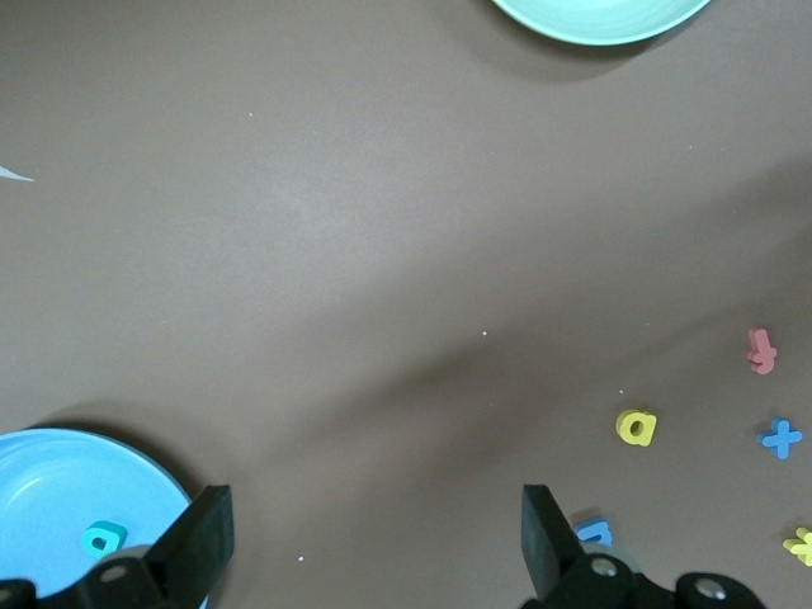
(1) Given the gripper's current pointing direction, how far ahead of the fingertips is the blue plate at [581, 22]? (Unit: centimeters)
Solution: Close to 17.1 cm.
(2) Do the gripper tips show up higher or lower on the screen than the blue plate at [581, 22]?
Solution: In the image, the gripper tips appear lower than the blue plate at [581, 22].
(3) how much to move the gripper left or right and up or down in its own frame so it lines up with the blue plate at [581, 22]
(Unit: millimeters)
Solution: To center the blue plate at [581, 22] on the tool axis, the gripper moves 121 mm to the right and 233 mm up.
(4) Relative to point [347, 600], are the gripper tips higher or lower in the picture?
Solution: In the picture, the gripper tips appear higher than point [347, 600].
